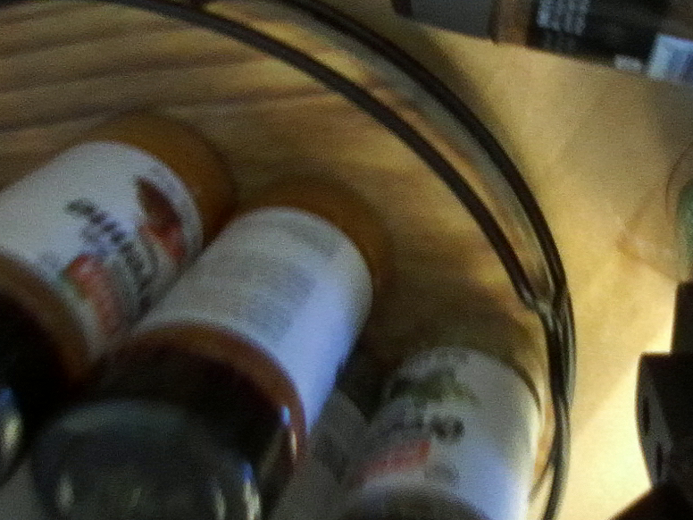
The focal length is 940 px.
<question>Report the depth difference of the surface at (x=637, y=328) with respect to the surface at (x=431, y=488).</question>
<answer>0.084m.</answer>
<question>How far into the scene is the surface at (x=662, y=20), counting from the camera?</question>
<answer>0.199m.</answer>
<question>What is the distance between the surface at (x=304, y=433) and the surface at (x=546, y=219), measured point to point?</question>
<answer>0.114m.</answer>
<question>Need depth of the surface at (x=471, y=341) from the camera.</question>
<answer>0.249m.</answer>
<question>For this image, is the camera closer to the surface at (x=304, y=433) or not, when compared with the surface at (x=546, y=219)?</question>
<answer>Yes.</answer>
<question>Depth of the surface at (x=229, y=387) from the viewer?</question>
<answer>0.177m.</answer>
